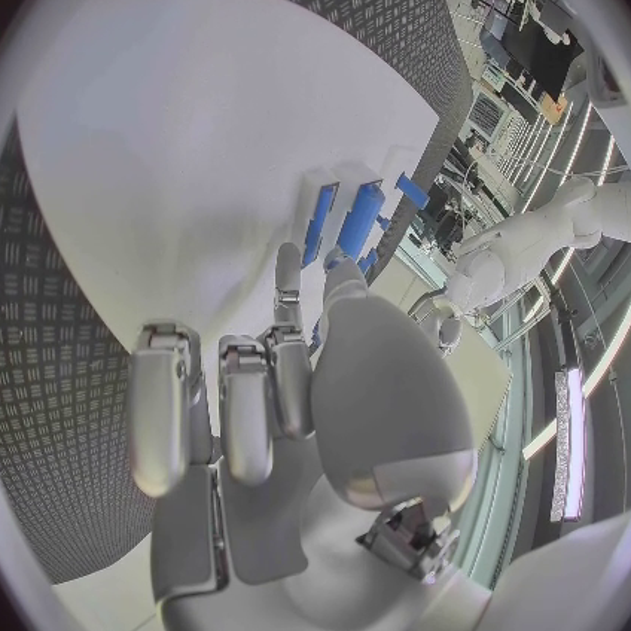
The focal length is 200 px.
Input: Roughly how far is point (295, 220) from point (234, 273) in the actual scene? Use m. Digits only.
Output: 0.046
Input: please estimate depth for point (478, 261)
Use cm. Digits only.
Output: 27.1
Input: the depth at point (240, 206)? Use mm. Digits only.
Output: 84
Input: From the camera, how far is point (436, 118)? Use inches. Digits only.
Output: 8.1
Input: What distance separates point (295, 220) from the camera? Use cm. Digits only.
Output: 12.2
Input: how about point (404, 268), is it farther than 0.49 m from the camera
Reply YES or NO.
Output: YES.
